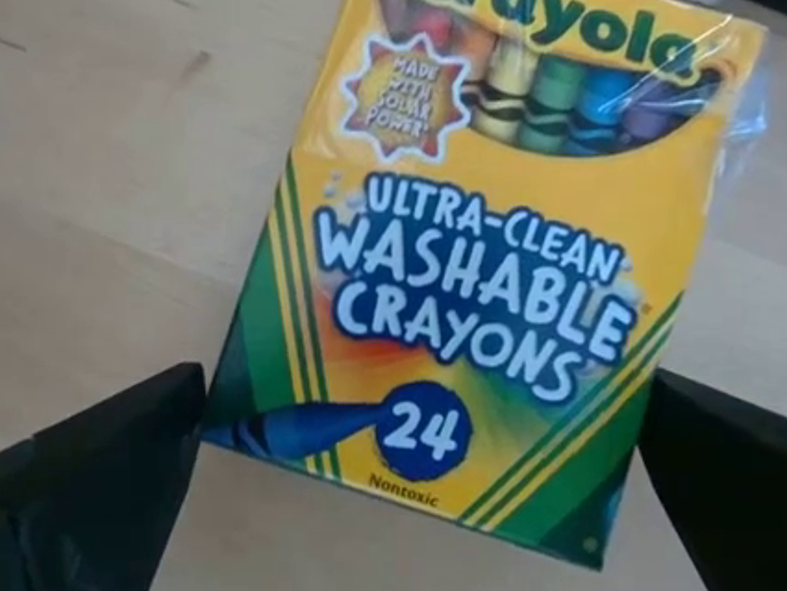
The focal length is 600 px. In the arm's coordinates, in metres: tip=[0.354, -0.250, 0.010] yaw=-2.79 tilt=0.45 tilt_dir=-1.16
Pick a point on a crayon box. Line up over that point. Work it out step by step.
Crayon box: pixel (487, 267)
Going straight down, the gripper lands at: (421, 403)
Offset right in the picture ≈ 0.010 m
Offset up in the picture ≈ 0.023 m
Picture right, in the arm's axes = (cos(yaw), sin(yaw)) = (cos(-2.79), sin(-2.79)) = (-0.939, -0.344)
Picture up, in the arm's axes = (-sin(yaw), cos(yaw)) = (0.344, -0.939)
Move = offset right × picture right + offset up × picture up = 0.010 × (-0.939, -0.344) + 0.023 × (0.344, -0.939) = (-0.001, -0.025) m
New position = tip + move = (0.354, -0.250) + (-0.001, -0.025) = (0.353, -0.275) m
Length of the move = √((-0.001)² + (-0.025)²) = 0.025 m
Lined up before moving (within 0.02 m)? 0.025 ≥ 0.02, so no
